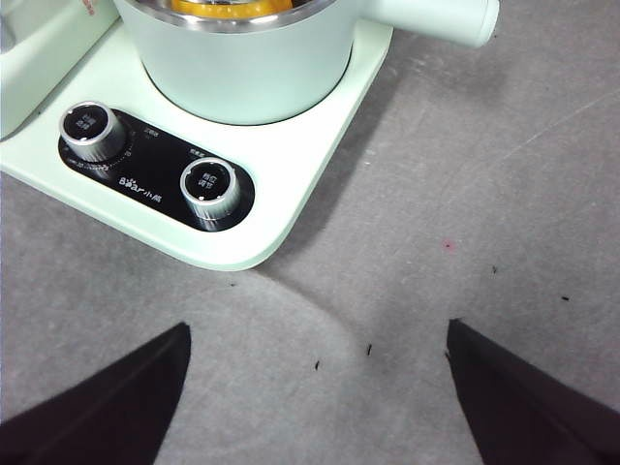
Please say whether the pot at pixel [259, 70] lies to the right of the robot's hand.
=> No.
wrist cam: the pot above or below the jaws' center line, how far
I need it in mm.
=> 67 millimeters up.
